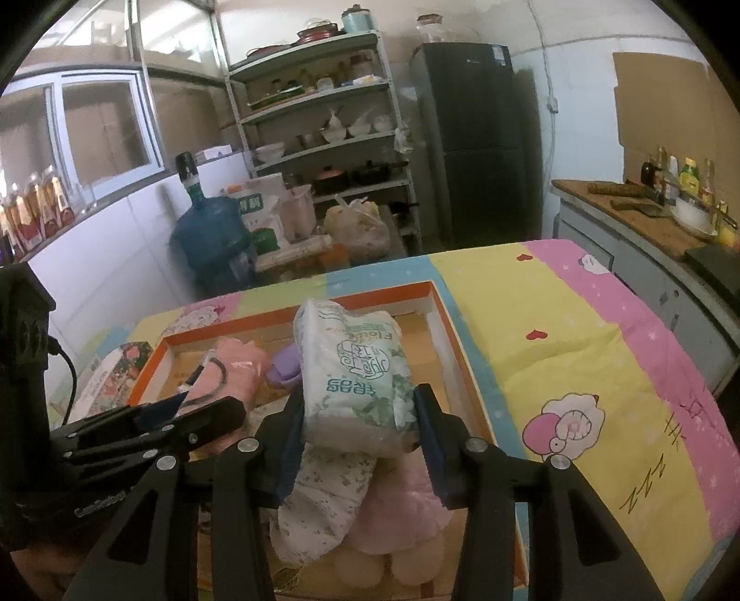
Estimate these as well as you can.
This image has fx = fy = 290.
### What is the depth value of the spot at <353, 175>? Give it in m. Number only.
1.8

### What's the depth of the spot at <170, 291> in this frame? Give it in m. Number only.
0.8

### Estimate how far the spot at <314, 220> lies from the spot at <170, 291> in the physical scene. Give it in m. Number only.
0.9

